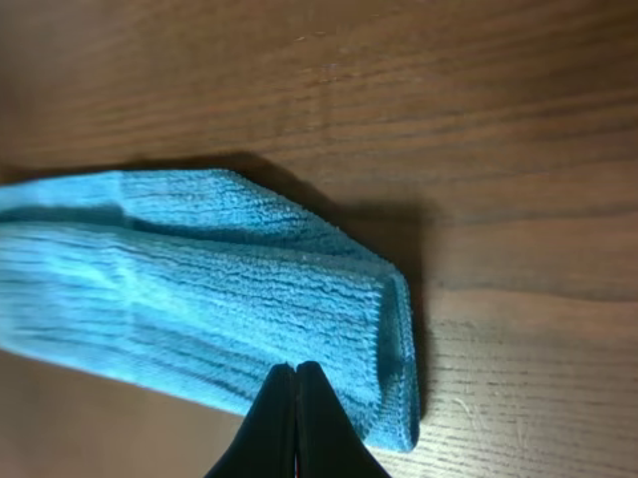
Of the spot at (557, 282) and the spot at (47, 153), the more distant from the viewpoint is the spot at (47, 153).
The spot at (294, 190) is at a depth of 19.7 centimetres.
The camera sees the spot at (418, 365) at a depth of 18.7 centimetres.
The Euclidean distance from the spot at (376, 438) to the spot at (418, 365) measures 3.5 centimetres.
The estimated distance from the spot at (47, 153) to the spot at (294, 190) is 18.1 centimetres.
